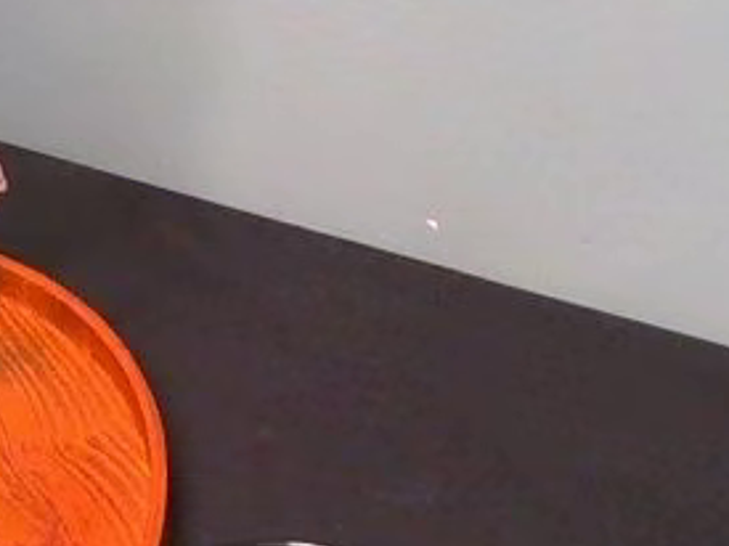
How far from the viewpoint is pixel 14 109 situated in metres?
0.523

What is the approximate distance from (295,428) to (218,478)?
1.36 inches

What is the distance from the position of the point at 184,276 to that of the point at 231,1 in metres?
0.117

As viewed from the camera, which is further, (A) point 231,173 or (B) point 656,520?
(A) point 231,173

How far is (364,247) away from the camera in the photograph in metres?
0.444

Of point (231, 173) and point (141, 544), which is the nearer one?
point (141, 544)

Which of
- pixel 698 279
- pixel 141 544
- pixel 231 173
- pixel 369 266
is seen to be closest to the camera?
pixel 141 544

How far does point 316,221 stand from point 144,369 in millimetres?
135

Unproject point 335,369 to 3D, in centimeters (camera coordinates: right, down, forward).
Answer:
(-1.0, 3.4, 35.8)

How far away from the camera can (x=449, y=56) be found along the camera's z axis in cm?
40.8

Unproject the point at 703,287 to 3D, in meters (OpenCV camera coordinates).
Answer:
(0.122, 0.006, 0.395)

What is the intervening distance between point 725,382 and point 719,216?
59 mm

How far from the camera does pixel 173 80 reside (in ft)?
1.542

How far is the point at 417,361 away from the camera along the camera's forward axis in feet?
1.205

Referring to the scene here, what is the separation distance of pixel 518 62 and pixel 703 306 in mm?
112

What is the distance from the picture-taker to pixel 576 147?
1.307 ft

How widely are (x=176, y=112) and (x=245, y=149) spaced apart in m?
0.039

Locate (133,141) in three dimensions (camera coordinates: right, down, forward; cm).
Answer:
(-10.9, -6.1, 49.3)

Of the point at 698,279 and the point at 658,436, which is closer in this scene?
the point at 658,436

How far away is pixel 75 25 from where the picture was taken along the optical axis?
0.485m

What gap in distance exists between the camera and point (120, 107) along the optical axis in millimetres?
491

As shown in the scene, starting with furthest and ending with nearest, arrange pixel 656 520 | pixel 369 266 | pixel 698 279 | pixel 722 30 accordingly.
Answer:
pixel 369 266
pixel 698 279
pixel 722 30
pixel 656 520

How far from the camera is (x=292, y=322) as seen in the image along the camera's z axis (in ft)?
1.263
